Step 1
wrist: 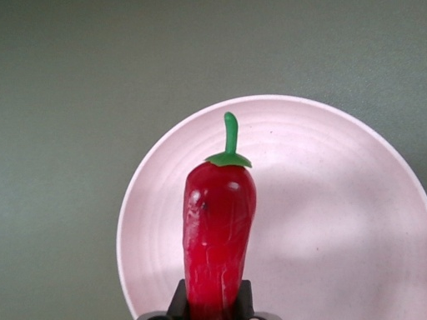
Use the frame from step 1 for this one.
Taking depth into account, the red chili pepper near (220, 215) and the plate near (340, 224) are 0.113 m apart.
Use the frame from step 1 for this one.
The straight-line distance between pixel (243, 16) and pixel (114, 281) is 0.219 m.
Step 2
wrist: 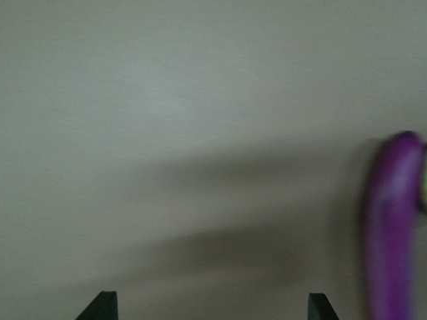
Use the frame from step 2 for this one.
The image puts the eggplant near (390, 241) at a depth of 0.238 m.
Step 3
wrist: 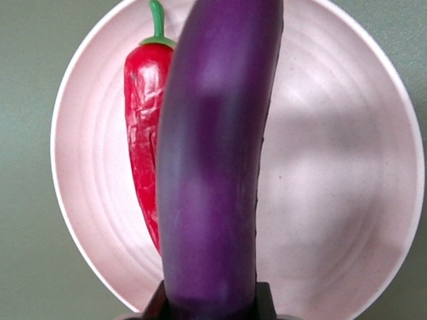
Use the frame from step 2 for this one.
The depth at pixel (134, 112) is 0.265 m.
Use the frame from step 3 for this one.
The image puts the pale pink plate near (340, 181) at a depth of 0.164 m.
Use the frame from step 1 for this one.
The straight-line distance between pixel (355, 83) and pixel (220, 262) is 0.146 m.
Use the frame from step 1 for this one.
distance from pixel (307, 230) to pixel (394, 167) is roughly 0.065 m
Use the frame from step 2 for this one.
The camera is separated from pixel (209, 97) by 0.264 m.
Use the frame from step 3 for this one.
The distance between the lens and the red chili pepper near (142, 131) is 0.170 m.
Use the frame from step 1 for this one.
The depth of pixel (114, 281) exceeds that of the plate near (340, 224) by 0.056 m.
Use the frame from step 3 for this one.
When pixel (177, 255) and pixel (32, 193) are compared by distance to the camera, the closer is pixel (177, 255).
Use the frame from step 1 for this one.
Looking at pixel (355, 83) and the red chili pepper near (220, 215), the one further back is pixel (355, 83).
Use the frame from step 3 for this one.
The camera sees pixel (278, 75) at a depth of 0.166 m.
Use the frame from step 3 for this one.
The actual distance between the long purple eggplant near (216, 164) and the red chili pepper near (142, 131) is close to 0.084 m.
